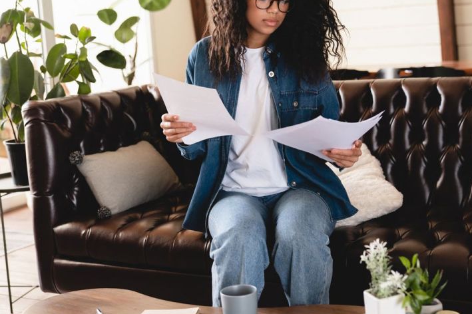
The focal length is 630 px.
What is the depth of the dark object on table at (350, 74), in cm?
382.2
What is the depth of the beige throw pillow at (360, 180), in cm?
238.3
